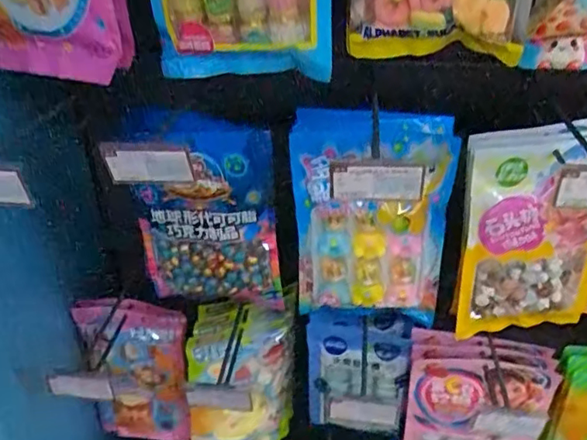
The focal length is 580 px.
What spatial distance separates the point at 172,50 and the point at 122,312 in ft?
1.359

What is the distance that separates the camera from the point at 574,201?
1.571 ft

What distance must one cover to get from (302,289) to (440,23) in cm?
34.6

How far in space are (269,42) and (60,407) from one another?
568mm

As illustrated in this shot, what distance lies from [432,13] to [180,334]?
1.749 ft

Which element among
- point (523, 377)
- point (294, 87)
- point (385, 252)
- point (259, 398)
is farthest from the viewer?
point (259, 398)

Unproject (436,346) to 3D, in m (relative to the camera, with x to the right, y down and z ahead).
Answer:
(0.192, 0.169, 0.766)

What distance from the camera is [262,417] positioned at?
862mm

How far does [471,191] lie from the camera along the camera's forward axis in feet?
1.987

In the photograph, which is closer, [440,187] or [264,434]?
[440,187]

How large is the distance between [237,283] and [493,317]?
1.025 feet

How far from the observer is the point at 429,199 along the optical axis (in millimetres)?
634

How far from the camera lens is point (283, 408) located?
34.75 inches

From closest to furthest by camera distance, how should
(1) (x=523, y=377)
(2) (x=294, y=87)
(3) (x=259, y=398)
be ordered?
(2) (x=294, y=87), (1) (x=523, y=377), (3) (x=259, y=398)

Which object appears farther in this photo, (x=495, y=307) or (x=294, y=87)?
(x=495, y=307)

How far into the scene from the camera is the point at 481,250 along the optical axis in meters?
0.656

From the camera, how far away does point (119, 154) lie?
1.620ft

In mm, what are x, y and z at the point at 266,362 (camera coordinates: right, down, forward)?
(-39, 203, 827)

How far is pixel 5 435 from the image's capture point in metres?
0.700

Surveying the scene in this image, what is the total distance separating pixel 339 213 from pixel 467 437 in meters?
0.391

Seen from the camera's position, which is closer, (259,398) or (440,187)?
(440,187)

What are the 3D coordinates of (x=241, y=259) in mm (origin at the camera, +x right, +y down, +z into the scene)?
(-60, 46, 674)

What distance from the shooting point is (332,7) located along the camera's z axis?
1.802ft
